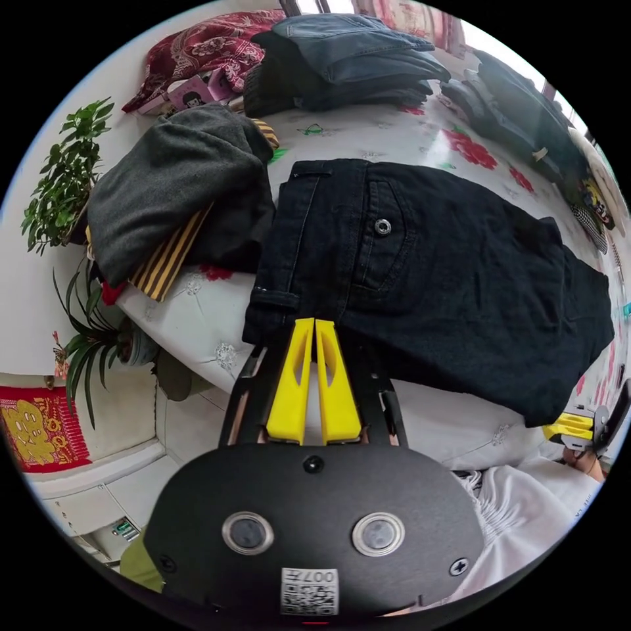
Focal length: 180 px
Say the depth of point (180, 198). 144 mm
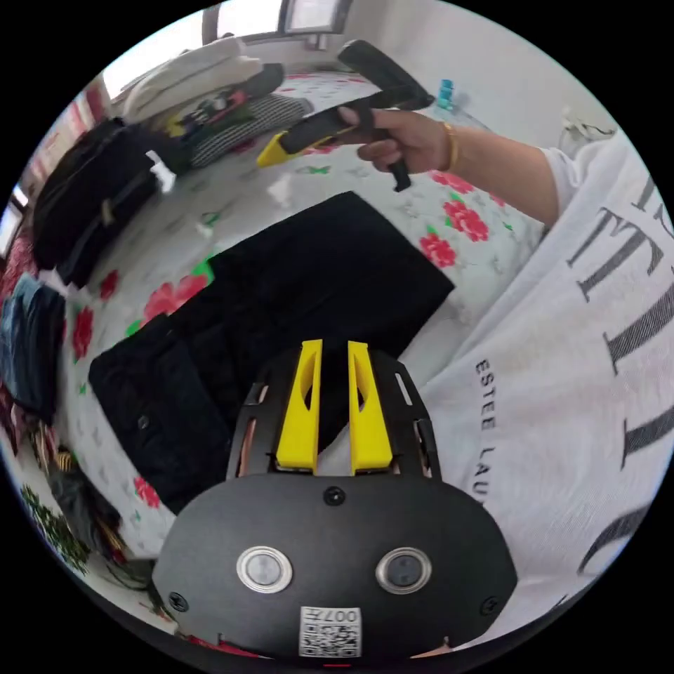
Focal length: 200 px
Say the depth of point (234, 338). 236 mm
